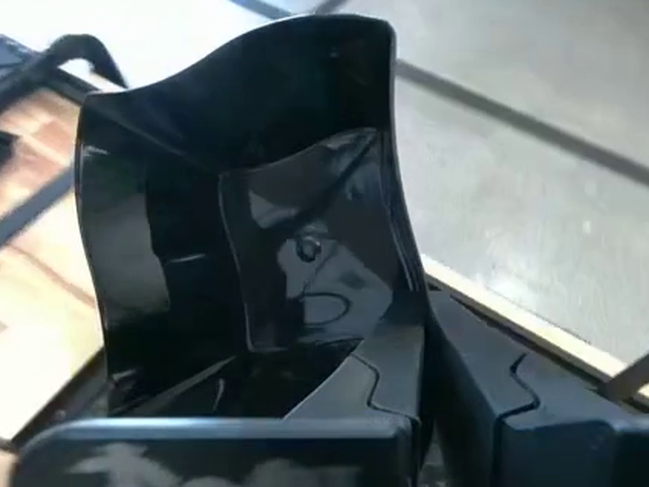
Depth of the mini shaped plate seen at x=244, y=222 from the viewer?
5.9 inches
Which one is more distant from the lens: the spot at pixel x=482, y=336 or the spot at pixel x=326, y=432?
the spot at pixel x=482, y=336
please estimate depth for the spot at pixel x=245, y=251
5.9 inches
Depth of the spot at pixel x=527, y=149 from the viewer?
59.8 inches
distance from camera to the spot at pixel x=286, y=62?
4.7 inches
Under 50 inches from the camera, the spot at pixel x=512, y=60? Reply YES or NO.
NO
